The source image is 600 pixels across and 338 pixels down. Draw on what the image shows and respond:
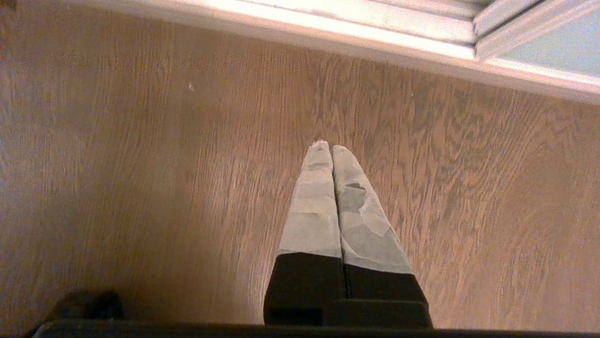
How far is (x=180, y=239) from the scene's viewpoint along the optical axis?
560 mm

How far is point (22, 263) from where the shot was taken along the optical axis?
1.809 feet

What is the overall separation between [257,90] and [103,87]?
0.892 ft

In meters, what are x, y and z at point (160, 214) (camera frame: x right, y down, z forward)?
(-0.258, 0.081, 0.555)

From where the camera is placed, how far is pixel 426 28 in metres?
0.485

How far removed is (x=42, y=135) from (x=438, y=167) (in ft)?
2.367

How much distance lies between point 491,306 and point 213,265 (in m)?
0.549

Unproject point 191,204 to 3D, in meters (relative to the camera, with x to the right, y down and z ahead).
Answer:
(-0.200, 0.062, 0.556)

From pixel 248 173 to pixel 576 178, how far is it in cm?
63.4

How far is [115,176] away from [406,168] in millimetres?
534

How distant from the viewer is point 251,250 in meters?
0.567

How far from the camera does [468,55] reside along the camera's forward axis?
489mm

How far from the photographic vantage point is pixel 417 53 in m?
0.497

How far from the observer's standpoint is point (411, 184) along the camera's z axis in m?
0.571

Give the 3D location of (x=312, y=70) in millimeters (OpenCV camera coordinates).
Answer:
(21, -180, 547)

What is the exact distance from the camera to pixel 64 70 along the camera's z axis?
1.738 ft

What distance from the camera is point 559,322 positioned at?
1.970ft

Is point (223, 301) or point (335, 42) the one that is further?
point (223, 301)

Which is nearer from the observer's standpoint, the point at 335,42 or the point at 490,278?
the point at 335,42

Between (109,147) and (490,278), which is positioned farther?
(490,278)

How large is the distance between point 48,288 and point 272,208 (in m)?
0.438
